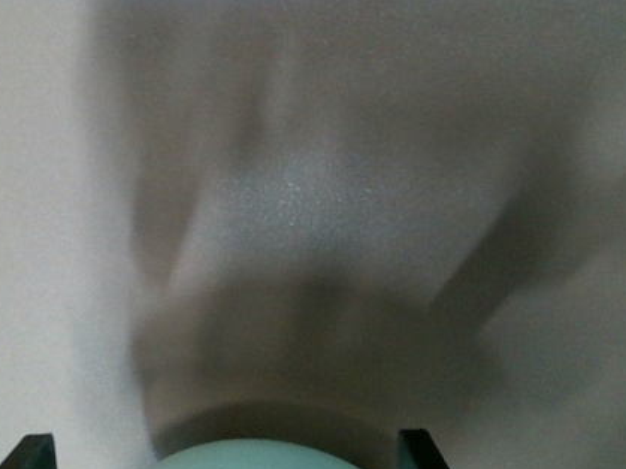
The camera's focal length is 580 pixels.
| lens-to-point <263, 423> distance | 19.4 centimeters |
| point <469, 374> vs point <453, 99> nearer | Point <453, 99> |
| point <54, 335> range from camera | 18.6 centimeters |
| point <357, 81> observed depth | 13.0 centimeters |
